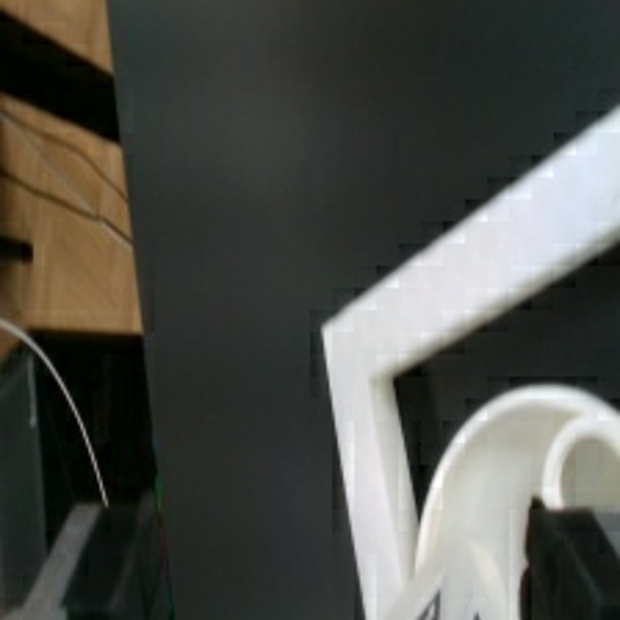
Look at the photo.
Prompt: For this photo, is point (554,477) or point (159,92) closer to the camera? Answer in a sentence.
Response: Of point (554,477) and point (159,92), nearest the camera position is point (554,477).

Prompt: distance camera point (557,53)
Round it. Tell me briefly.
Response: By my estimate, point (557,53) is 19 centimetres from the camera.

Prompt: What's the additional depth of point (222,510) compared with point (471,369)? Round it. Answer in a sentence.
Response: Seen from the camera, point (222,510) lies further off than point (471,369) by about 8 centimetres.

